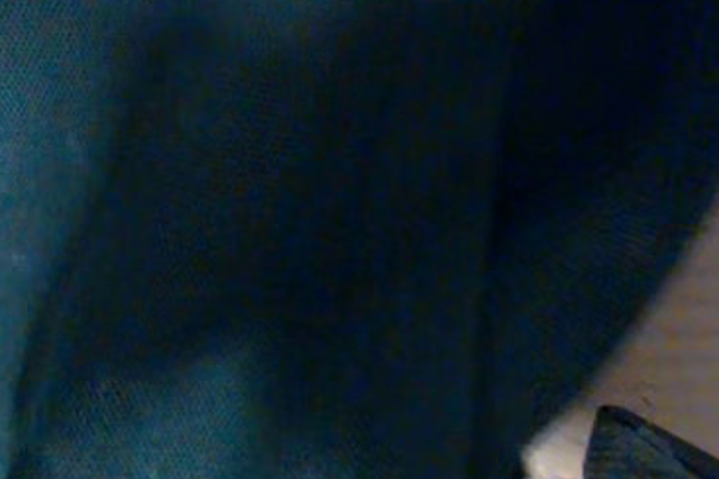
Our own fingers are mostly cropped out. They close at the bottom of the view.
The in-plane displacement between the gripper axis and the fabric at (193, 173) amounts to one centimetre to the left and three centimetres up.
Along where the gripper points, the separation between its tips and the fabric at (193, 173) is four centimetres.
